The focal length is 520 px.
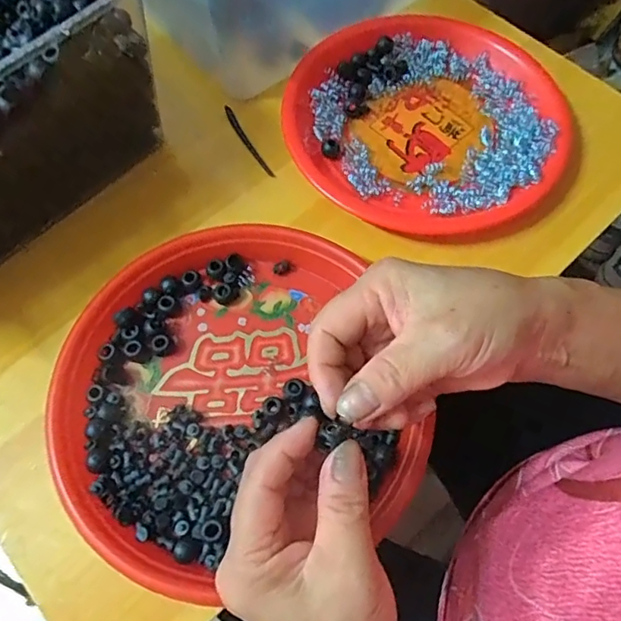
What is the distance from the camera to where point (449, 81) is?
1.554 feet

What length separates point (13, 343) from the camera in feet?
1.233

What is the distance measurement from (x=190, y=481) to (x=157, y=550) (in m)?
0.042

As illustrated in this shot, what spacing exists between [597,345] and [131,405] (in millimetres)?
285

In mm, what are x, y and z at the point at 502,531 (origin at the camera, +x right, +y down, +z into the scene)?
(105, 120, 286)

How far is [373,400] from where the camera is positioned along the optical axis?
0.743ft

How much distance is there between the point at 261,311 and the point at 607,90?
370 mm

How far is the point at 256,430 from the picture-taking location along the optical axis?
1.115 feet

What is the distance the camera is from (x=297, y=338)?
0.372m

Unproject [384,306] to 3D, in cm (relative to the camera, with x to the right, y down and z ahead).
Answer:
(3.4, -0.2, 24.1)

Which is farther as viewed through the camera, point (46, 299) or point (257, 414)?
point (46, 299)

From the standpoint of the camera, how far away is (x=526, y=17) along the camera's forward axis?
106.6 cm

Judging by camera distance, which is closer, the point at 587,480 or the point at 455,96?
the point at 587,480

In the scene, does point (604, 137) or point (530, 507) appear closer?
point (530, 507)

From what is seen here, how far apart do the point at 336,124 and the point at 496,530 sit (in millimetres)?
330

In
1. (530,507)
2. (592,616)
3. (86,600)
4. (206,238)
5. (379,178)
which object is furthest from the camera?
(379,178)

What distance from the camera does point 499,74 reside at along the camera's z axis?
0.463m

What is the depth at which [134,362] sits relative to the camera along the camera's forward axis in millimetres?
364

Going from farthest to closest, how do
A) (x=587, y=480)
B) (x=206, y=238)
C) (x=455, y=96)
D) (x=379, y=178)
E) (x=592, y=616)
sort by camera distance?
1. (x=455, y=96)
2. (x=379, y=178)
3. (x=206, y=238)
4. (x=587, y=480)
5. (x=592, y=616)

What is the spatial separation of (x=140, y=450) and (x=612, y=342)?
11.05 inches

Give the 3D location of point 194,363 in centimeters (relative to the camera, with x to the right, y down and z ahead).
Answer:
(-8.1, 3.7, 36.4)

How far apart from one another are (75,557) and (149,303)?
0.168 meters

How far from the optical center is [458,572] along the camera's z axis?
0.349 m
